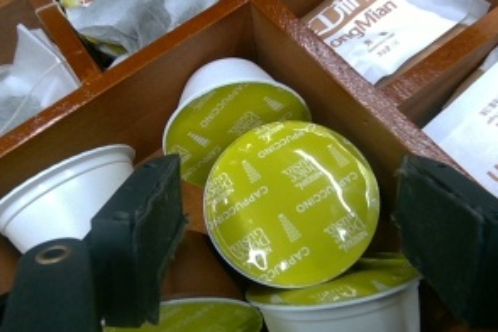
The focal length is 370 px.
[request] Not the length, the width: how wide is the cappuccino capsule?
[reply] 5.2 cm
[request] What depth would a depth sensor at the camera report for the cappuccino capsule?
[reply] 10.8 cm
